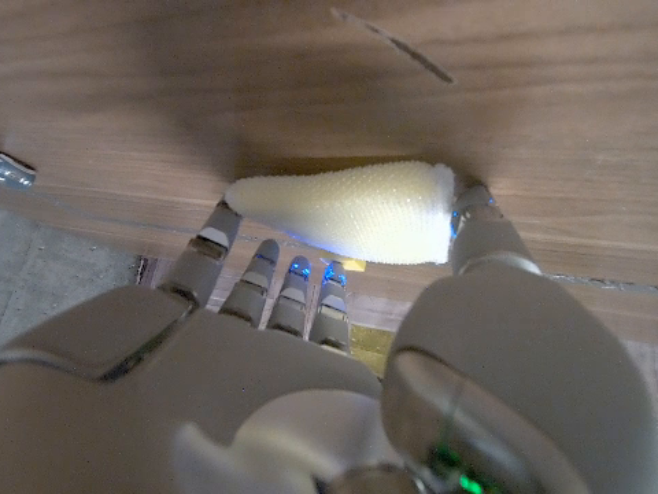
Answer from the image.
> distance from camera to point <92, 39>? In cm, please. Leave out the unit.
9.4
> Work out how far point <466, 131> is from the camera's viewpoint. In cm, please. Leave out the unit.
10.2
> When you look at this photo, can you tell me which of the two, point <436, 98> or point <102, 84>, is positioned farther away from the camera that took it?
point <102, 84>
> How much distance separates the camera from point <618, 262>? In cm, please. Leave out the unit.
18.1
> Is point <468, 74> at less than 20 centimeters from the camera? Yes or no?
yes
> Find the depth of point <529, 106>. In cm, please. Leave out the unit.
8.9
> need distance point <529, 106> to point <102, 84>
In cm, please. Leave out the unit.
14.5
